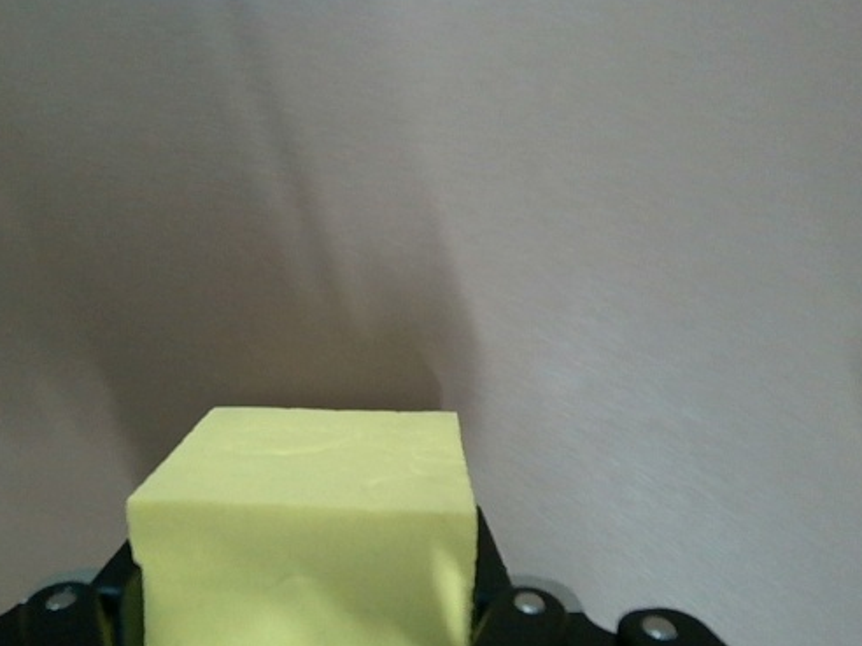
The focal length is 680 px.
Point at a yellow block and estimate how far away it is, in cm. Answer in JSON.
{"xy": [303, 538], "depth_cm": 11.5}
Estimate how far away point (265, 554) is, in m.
0.116
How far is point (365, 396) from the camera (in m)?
0.182
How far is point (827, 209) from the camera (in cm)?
16.8
